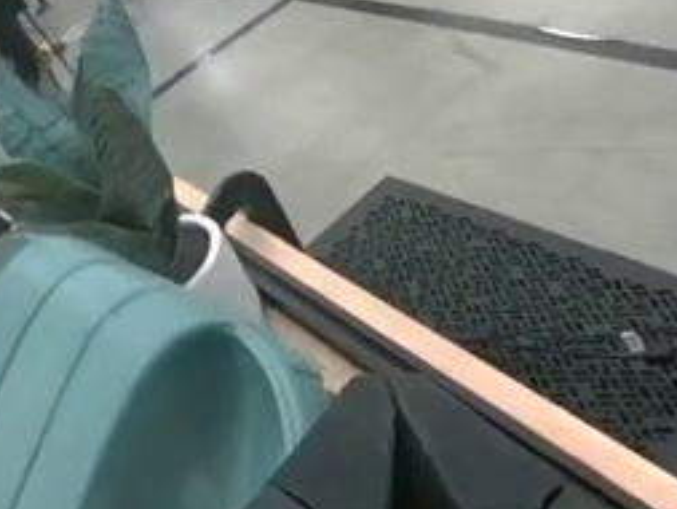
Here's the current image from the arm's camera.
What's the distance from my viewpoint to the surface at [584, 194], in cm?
About 187.8 centimeters.

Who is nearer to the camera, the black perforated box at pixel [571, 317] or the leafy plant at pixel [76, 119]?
The leafy plant.

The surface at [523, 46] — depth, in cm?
About 241.7 centimeters.

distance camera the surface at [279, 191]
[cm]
About 232.8 centimeters.

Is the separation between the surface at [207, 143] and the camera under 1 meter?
Nope.

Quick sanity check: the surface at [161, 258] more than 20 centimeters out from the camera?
Yep.

